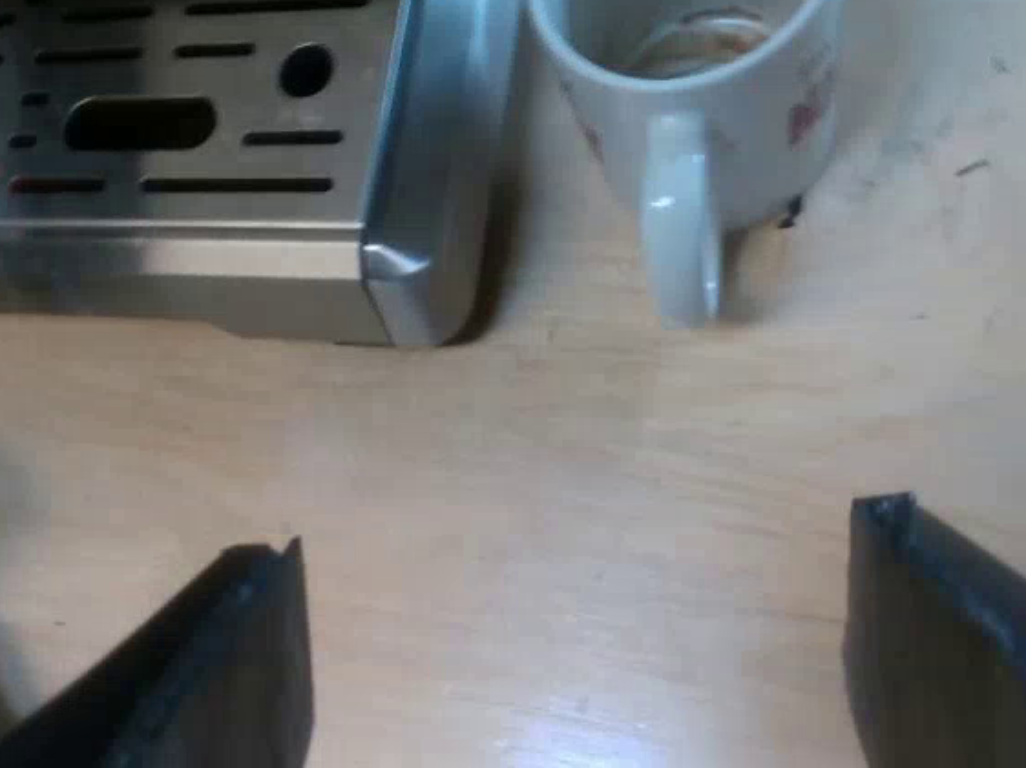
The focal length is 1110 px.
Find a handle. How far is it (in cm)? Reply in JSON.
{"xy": [678, 212], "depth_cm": 28.6}
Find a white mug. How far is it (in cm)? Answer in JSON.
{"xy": [709, 148], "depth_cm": 29.3}
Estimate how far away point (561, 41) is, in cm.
29.4
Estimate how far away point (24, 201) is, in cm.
36.6
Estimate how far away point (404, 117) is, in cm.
34.2
